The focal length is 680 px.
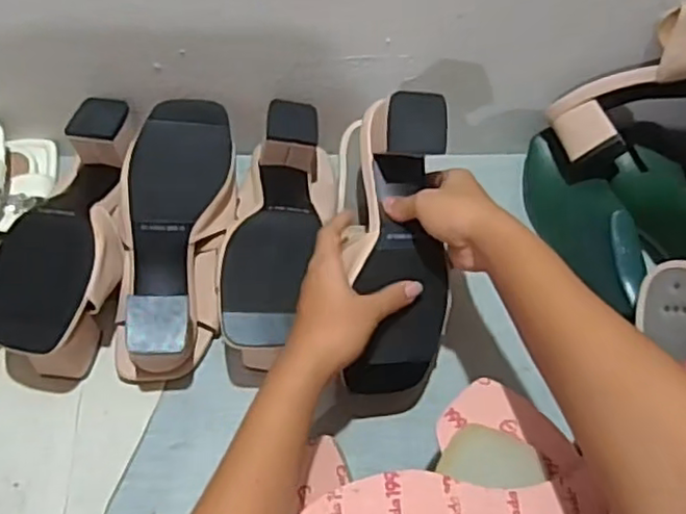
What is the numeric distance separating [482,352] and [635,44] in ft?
0.991

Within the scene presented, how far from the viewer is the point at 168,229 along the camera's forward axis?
0.579 metres

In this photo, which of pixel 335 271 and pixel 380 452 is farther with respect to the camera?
pixel 380 452

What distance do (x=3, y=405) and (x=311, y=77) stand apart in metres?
0.389

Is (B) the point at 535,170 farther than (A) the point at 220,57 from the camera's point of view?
Yes

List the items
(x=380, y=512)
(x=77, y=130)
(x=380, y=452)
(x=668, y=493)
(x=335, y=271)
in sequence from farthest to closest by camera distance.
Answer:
(x=77, y=130)
(x=380, y=452)
(x=335, y=271)
(x=380, y=512)
(x=668, y=493)

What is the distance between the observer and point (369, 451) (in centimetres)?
56.1

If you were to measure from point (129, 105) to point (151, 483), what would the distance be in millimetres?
341

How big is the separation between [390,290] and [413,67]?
0.220 m

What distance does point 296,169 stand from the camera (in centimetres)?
64.0

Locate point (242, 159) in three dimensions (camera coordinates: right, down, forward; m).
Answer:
(-0.099, -0.095, 0.667)

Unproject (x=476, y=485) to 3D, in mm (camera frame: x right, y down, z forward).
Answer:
(85, 145, 432)

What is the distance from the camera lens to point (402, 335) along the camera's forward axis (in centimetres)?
53.0

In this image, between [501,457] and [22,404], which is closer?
[501,457]

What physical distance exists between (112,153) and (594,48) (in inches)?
17.53

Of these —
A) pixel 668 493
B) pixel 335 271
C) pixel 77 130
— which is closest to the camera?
pixel 668 493

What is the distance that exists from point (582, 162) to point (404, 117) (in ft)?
0.673

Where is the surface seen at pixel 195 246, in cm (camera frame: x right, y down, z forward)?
(-12.8, -1.0, 59.5)

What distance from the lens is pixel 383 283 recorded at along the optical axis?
512 millimetres

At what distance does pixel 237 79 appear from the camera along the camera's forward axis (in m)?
0.616

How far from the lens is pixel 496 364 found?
1.985 feet

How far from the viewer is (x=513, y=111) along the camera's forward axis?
66.2 centimetres

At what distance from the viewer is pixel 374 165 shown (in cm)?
55.2
